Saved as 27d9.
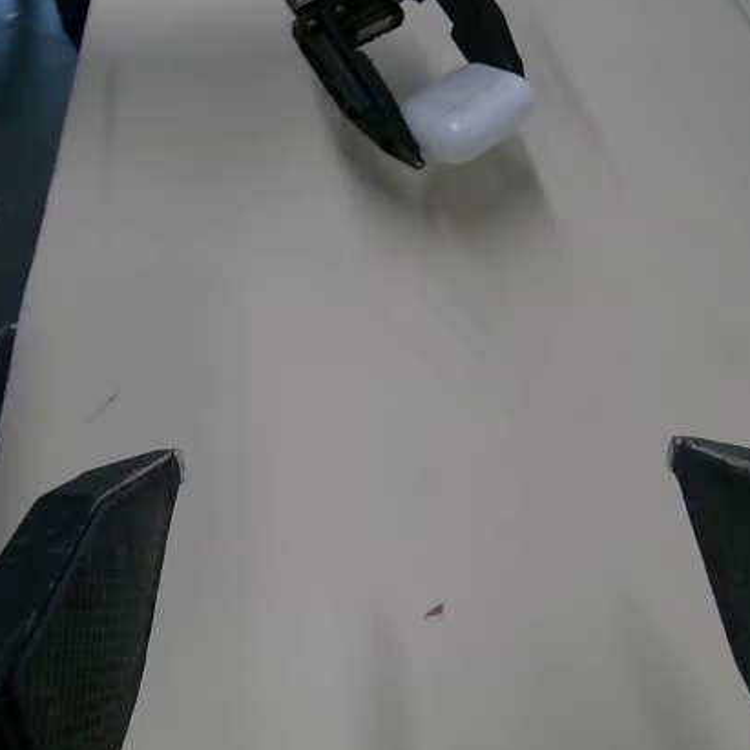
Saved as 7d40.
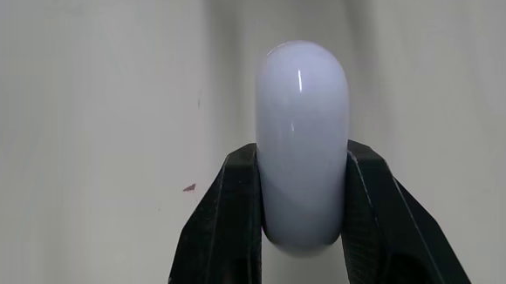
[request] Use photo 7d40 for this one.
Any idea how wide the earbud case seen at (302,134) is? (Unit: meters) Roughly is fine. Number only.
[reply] 0.02
